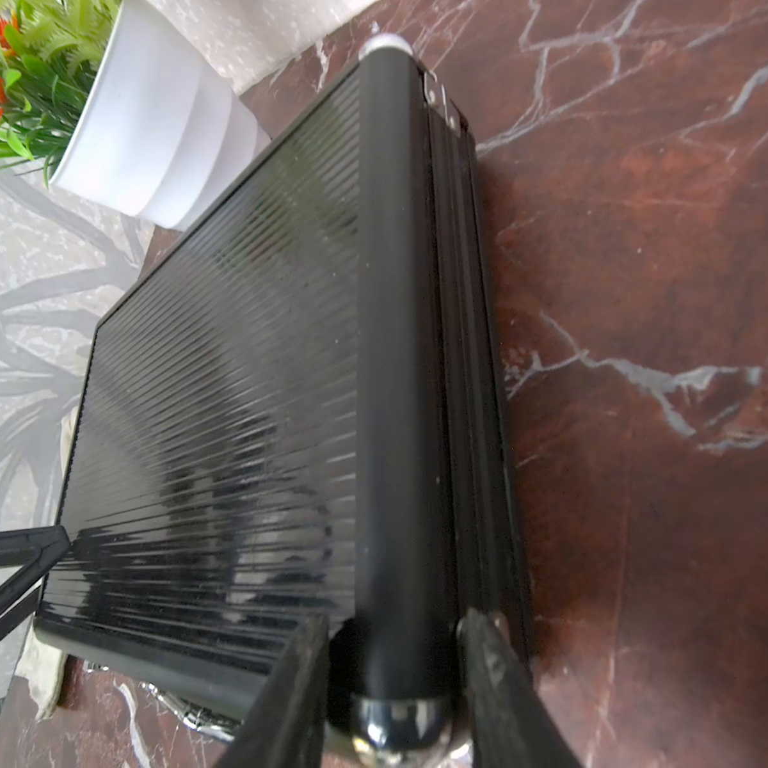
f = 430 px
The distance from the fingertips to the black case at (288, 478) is 1.9 inches.
